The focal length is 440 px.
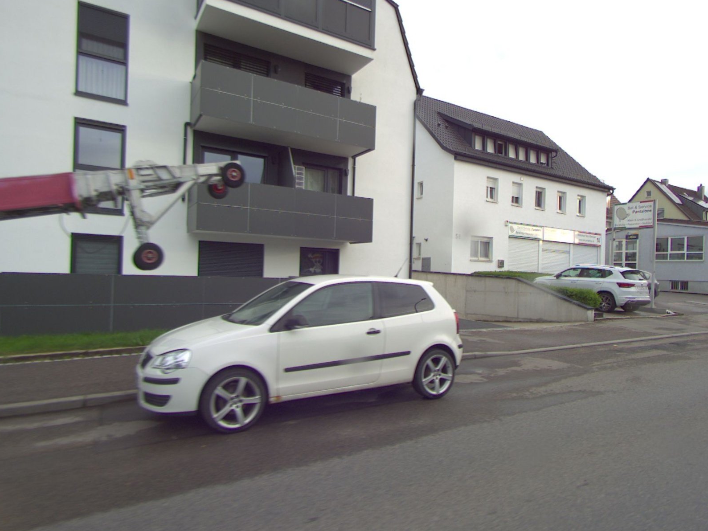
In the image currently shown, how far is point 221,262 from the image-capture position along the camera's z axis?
43.0ft

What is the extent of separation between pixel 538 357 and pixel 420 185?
61.7ft

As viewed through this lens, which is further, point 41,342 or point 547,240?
point 547,240

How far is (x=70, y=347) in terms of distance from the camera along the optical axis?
7.19 m

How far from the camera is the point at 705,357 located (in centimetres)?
787

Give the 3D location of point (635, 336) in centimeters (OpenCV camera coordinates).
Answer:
(701, 169, 1066)

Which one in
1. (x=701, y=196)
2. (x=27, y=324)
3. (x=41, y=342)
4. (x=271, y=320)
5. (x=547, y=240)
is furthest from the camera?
(x=701, y=196)

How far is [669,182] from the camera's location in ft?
176

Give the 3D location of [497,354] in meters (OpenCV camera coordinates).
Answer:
(2.67, 1.59, 8.10)

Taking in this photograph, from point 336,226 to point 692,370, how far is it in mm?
9102

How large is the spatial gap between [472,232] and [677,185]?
4700 centimetres

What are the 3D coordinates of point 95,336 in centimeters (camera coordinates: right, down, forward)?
(-442, 117, 767)

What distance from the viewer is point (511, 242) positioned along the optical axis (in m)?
25.9

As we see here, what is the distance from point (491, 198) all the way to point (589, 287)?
12.2m

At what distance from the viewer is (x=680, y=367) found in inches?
272

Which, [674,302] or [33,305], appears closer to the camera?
[33,305]

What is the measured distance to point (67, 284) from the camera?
8.08 metres

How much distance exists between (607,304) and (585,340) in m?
6.59

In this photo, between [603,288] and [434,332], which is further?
[603,288]

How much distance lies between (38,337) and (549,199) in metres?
27.1

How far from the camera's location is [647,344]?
936cm

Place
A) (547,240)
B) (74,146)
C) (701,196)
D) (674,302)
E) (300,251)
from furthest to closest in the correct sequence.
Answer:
(701,196)
(547,240)
(674,302)
(300,251)
(74,146)

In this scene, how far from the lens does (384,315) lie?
5.15 metres
